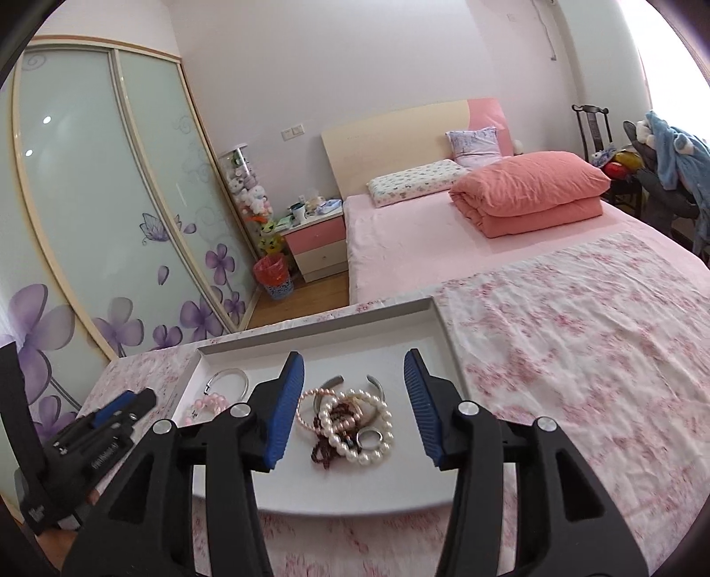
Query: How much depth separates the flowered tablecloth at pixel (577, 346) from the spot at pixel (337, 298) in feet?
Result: 5.3
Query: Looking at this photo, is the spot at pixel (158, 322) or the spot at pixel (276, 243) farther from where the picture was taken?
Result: spot at pixel (276, 243)
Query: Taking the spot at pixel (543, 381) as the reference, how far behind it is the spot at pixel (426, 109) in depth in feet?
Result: 4.9
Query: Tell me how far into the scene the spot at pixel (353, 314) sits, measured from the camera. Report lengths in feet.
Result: 1.0
